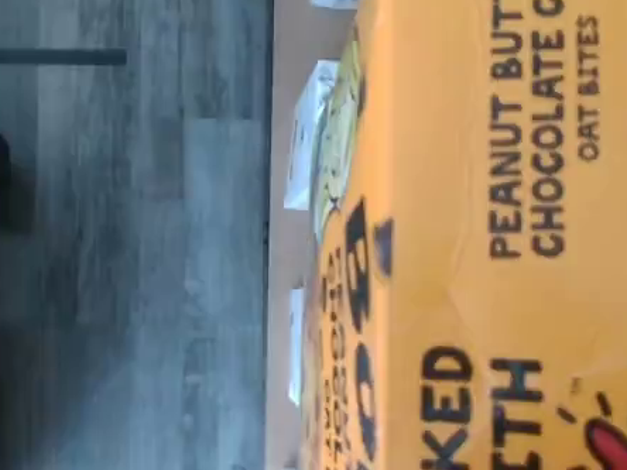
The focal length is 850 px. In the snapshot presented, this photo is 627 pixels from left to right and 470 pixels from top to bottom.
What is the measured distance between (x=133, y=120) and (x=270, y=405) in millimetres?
376

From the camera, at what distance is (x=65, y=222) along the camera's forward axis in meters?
0.998

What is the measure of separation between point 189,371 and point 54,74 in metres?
0.391

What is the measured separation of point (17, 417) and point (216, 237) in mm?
309

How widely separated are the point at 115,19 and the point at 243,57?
161mm

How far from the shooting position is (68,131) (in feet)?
3.300

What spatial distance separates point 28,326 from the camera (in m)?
0.983

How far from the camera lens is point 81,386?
0.985 m

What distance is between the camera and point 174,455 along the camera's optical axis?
99.1cm

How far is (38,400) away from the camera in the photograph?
3.205 feet

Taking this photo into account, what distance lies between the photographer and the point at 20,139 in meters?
0.998

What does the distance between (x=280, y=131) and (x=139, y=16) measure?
0.775ft

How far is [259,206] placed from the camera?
103.4 centimetres

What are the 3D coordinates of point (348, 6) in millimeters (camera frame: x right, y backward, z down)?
(39, -971, -259)

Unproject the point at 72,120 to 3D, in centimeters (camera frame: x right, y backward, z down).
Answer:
(-28.8, -100.7, -13.7)

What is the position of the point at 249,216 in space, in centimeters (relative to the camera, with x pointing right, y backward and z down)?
(-7.8, -103.1, -2.2)

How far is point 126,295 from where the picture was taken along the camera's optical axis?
100.1 centimetres

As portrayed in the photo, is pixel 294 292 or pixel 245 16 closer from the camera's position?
pixel 294 292

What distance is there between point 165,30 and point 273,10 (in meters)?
0.135
